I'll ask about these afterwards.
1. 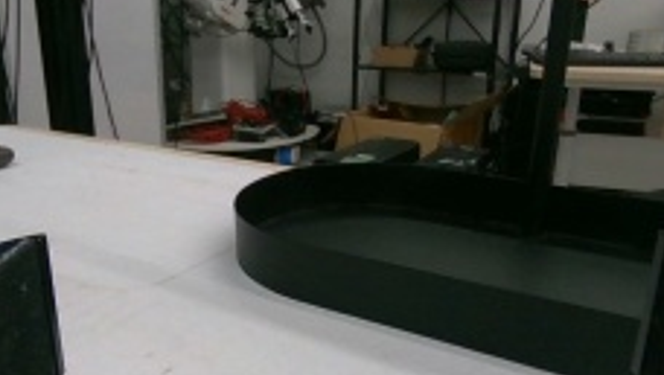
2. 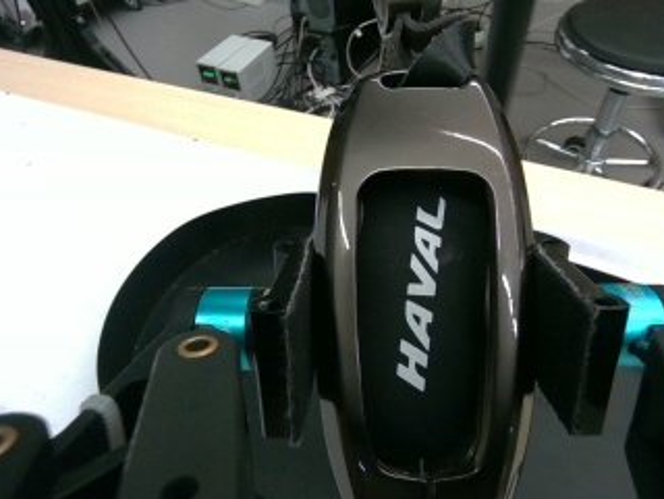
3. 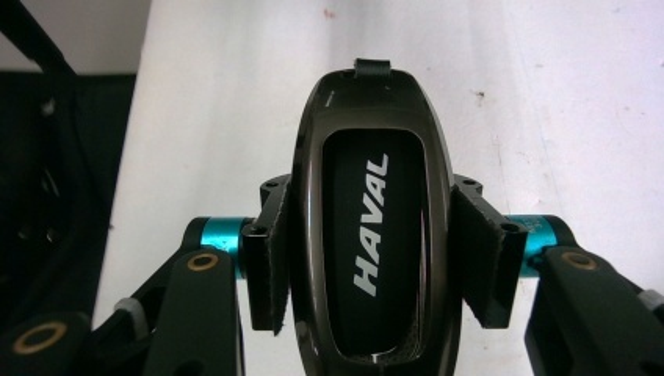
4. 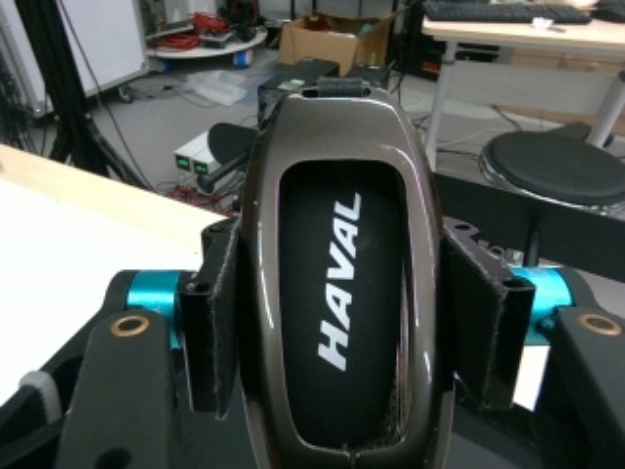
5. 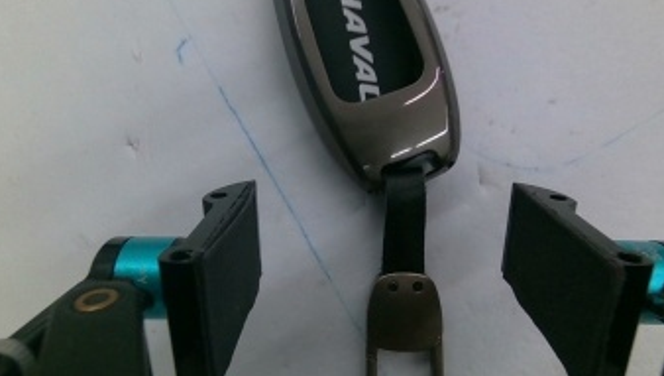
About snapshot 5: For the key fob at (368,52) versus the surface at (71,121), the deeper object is the surface at (71,121).
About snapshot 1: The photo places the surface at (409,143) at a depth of 2.02 m.
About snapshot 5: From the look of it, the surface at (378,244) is 0.13 m from the camera.
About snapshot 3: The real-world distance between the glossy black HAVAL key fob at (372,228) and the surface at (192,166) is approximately 0.19 m.
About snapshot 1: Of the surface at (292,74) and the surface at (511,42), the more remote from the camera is the surface at (292,74).
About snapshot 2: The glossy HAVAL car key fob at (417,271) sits 0.08 m from the camera.
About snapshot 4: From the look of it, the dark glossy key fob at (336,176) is 0.09 m from the camera.
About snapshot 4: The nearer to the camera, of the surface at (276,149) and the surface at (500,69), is the surface at (276,149).
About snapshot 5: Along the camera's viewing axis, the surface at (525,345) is 0.12 m out.
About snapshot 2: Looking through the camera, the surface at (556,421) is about 0.19 m away.
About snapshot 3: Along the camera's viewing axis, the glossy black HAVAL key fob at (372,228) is 0.08 m out.
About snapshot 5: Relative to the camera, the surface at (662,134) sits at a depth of 0.13 m.
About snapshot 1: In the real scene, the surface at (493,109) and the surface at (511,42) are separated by 0.43 m, point to point.
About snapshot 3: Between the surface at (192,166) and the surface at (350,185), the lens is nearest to the surface at (350,185).
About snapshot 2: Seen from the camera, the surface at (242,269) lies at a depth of 0.27 m.
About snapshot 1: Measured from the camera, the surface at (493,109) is 2.96 m away.
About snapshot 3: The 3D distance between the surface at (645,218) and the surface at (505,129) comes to 0.11 m.
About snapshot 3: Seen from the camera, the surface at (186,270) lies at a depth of 0.06 m.
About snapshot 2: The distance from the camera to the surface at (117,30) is 1.98 m.
